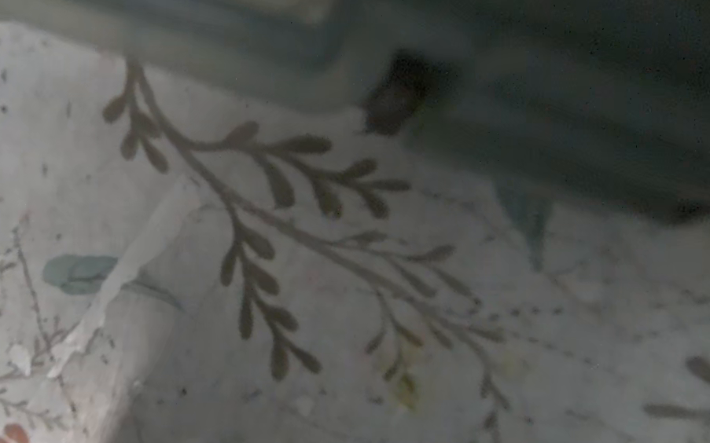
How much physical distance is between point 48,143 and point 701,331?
0.341ft

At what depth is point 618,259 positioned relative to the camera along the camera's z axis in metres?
0.093

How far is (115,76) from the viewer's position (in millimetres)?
78

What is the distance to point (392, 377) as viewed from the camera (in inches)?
3.59

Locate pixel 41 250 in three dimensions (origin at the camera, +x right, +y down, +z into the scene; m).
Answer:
(-0.053, 0.004, 0.080)

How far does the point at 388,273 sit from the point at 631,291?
35mm

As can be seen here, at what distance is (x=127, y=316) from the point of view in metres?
0.083

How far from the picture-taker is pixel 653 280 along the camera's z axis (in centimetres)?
9.4

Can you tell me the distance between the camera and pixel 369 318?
0.293 ft

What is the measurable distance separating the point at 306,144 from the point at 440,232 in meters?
0.024

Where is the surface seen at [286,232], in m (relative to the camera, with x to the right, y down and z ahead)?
(-0.011, 0.002, 0.085)

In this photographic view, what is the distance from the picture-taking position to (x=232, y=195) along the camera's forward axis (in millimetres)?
83

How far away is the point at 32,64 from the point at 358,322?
6.6cm

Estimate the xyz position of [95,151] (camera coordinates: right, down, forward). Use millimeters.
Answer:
(-42, -11, 79)

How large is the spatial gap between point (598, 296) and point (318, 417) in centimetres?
4.6

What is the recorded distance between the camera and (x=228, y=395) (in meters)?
0.088

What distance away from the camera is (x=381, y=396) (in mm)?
92
